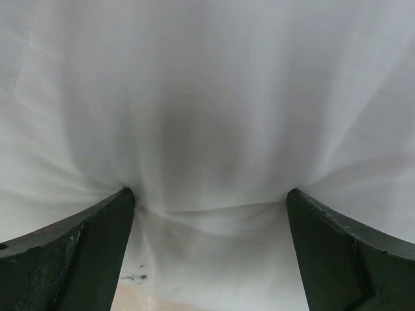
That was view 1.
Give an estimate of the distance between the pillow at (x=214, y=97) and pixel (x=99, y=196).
8.1 centimetres

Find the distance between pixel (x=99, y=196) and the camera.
14.8 centimetres

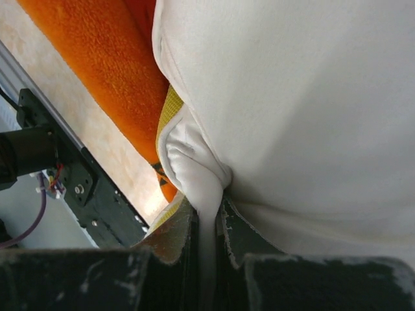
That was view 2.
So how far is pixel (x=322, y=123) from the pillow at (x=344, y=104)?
1.3 centimetres

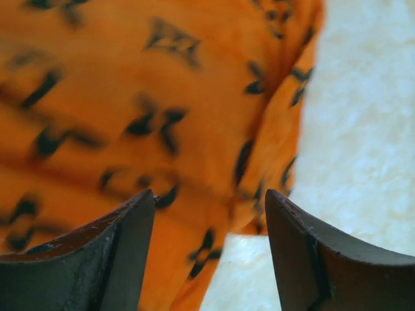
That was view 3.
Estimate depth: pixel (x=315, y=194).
34.3 centimetres

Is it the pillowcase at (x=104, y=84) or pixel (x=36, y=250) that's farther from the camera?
the pillowcase at (x=104, y=84)

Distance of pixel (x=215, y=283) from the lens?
33.8 centimetres

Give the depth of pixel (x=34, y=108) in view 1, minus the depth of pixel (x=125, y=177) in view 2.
-22.2 centimetres

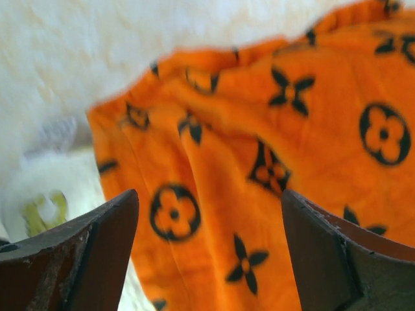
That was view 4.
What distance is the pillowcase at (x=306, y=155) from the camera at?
26.6 centimetres

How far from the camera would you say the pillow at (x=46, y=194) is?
38.7 centimetres

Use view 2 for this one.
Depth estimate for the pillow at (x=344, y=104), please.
13.5 centimetres

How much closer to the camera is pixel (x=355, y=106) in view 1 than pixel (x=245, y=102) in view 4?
17.1 centimetres

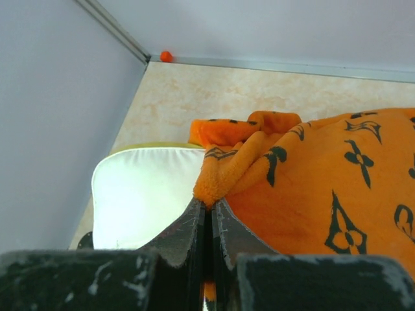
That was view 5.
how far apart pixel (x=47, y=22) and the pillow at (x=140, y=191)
58.4 centimetres

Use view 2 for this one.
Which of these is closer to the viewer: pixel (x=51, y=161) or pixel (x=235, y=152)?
pixel (x=235, y=152)

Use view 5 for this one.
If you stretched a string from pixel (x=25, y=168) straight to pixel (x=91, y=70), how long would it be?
31.7 centimetres

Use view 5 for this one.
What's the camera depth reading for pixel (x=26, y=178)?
73.0 centimetres

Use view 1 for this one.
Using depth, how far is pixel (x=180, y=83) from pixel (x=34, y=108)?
7.3 centimetres

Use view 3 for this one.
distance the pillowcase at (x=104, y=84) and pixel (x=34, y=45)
4.9 centimetres

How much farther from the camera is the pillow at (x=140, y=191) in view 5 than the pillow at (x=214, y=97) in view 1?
23.1 centimetres

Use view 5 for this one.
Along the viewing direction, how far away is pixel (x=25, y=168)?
72.3 centimetres

